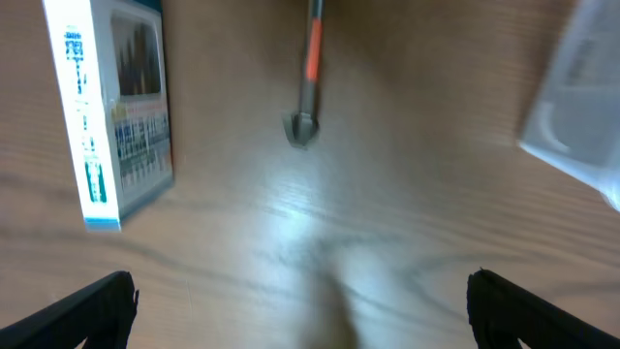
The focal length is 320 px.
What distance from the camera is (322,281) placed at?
0.893ft

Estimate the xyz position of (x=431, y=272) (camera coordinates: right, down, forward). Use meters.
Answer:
(0.100, 0.082, 0.263)

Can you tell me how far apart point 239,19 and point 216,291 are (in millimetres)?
224

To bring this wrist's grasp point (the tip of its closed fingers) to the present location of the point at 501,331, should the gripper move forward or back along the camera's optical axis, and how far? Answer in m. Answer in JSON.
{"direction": "back", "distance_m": 0.026}

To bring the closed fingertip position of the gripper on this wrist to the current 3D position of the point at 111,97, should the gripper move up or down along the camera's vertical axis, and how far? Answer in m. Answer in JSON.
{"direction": "up", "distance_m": 0.076}

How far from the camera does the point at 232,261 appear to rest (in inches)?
10.69

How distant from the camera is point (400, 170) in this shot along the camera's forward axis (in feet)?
0.784

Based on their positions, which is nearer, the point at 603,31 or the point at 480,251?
the point at 603,31

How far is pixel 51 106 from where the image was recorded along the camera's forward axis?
240mm

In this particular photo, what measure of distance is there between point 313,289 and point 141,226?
15.7 cm

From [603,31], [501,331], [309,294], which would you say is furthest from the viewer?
[309,294]

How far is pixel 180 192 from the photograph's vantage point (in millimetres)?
255

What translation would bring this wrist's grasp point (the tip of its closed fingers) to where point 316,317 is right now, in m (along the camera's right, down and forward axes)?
(0.005, 0.095, 0.188)

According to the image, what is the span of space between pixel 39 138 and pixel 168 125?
0.362ft

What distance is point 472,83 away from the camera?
21.8cm

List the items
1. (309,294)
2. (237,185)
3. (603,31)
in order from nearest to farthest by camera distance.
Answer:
(603,31) → (237,185) → (309,294)

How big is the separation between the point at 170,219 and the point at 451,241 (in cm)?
23.3

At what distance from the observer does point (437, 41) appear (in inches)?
8.34

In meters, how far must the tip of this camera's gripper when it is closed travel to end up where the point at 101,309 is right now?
0.054

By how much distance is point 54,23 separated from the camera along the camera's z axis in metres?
0.151

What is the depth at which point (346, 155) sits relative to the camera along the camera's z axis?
0.238 metres

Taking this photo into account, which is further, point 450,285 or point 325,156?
point 450,285

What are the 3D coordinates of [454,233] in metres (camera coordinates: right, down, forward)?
(0.115, 0.047, 0.252)

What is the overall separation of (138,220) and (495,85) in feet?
0.975

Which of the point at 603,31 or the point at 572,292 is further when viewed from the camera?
the point at 572,292

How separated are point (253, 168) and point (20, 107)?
0.613ft

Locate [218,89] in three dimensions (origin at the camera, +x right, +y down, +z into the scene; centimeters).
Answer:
(-6.8, -6.2, 22.9)
